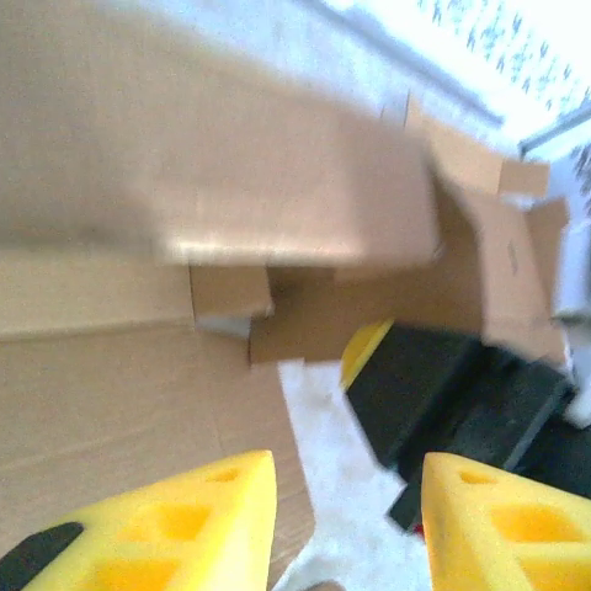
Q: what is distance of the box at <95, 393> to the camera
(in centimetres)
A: 22.4 centimetres
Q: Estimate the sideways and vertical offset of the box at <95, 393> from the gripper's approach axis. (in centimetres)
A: left 11.8 centimetres, down 6.6 centimetres
